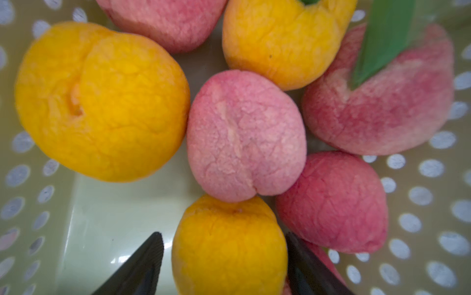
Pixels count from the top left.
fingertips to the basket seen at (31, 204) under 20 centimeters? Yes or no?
Yes
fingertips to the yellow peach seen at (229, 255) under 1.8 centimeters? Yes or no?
No
